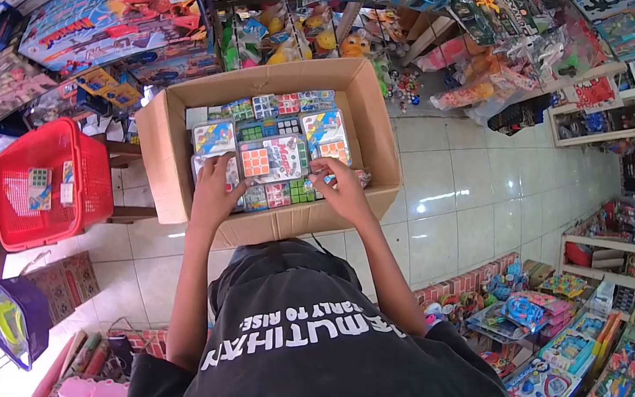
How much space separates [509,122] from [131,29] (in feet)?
5.954

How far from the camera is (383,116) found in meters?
0.571

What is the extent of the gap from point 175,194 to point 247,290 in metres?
0.267

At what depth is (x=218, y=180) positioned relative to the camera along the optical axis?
42.1 centimetres

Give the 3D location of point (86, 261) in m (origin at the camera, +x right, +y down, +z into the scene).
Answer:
(-1.334, 0.363, 1.112)

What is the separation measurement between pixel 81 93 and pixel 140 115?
0.320 metres

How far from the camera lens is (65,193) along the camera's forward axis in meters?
0.524

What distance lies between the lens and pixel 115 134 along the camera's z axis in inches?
40.91

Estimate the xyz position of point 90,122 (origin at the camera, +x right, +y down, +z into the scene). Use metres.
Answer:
(-1.143, -0.413, 0.975)

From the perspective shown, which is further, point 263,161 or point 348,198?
point 263,161

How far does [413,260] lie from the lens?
1539 mm

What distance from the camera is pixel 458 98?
3.473ft

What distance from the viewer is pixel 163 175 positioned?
51.0 centimetres

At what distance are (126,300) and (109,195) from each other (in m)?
1.019

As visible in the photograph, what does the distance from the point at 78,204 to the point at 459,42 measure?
4.950 feet

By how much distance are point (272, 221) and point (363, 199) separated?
19.7 cm

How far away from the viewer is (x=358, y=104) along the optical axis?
689 millimetres

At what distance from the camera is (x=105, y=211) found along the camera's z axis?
59.5cm

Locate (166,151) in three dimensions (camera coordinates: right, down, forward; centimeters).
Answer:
(-30.7, -10.0, 48.5)

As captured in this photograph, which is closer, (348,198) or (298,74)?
(348,198)
